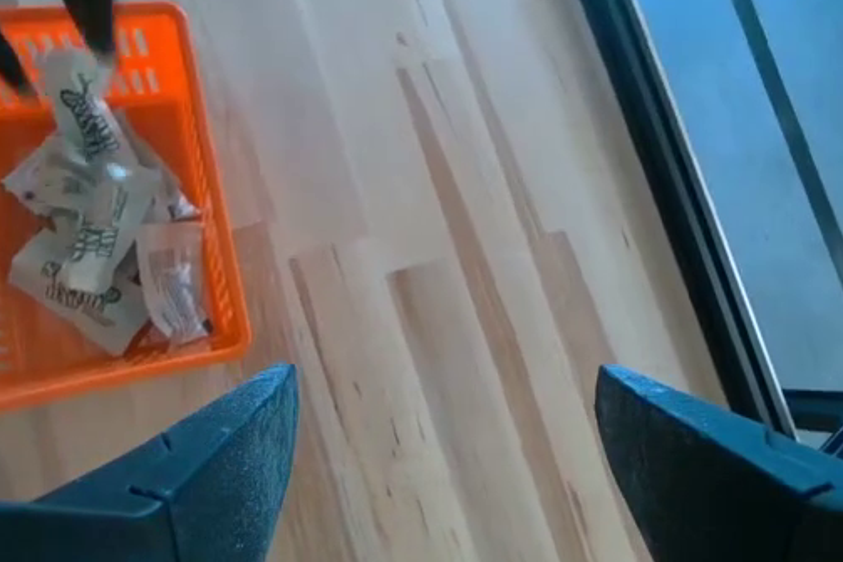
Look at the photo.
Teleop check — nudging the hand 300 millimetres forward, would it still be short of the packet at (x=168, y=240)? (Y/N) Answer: N
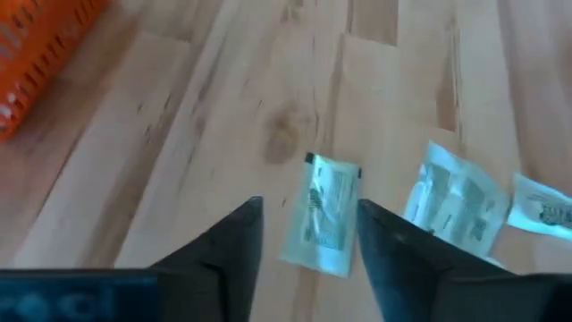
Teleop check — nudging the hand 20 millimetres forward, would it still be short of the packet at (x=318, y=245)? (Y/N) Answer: Y
